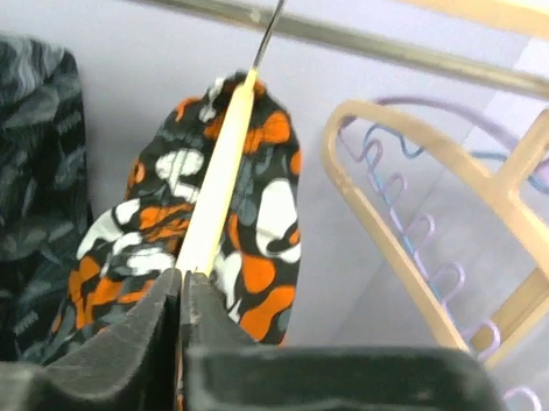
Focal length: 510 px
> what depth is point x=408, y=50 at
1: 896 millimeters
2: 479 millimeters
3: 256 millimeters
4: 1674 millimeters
3: 256 millimeters
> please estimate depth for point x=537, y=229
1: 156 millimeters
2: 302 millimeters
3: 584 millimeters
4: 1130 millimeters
2: 302 millimeters
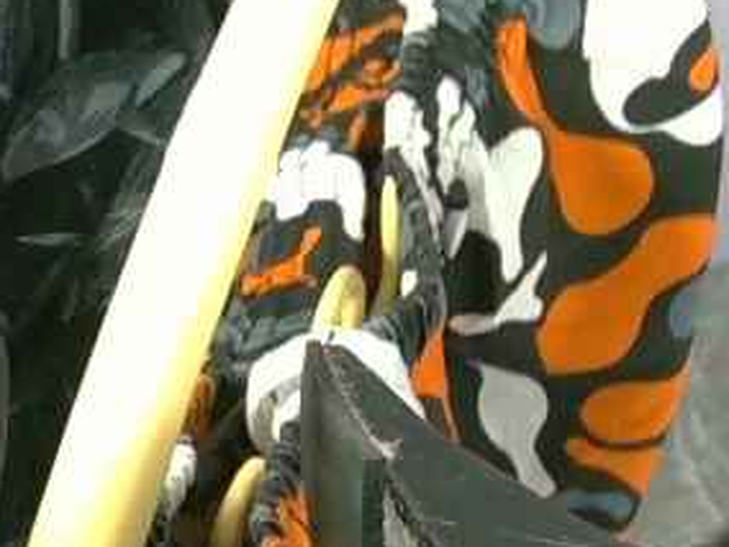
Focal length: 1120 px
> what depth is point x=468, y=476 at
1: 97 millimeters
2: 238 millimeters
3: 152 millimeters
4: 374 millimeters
1: 97 millimeters
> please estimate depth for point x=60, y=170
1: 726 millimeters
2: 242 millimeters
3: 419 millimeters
3: 419 millimeters
